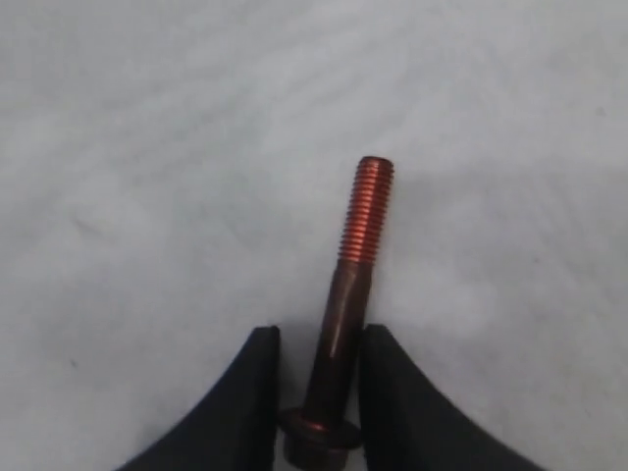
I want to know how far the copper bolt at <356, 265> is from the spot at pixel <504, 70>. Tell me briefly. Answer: Roughly 0.069 m in a straight line.
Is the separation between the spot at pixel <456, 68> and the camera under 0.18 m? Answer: Yep.
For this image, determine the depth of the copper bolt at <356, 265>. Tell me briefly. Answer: Close to 0.112 m.
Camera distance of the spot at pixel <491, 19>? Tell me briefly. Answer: Around 0.131 m.
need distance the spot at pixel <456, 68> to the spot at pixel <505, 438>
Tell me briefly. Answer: Around 0.100 m.
